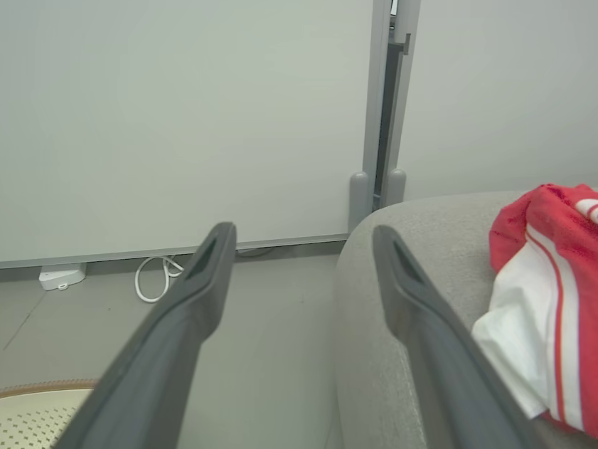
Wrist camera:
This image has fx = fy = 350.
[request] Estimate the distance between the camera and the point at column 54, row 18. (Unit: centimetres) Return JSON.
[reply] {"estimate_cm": 52}
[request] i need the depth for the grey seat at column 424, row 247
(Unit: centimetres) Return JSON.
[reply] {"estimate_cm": 36}
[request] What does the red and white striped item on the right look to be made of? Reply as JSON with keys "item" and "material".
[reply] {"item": "red and white striped item", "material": "fabric"}
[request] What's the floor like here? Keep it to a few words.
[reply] Smooth, plain grey floor
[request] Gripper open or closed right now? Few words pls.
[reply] Open, fingers apart
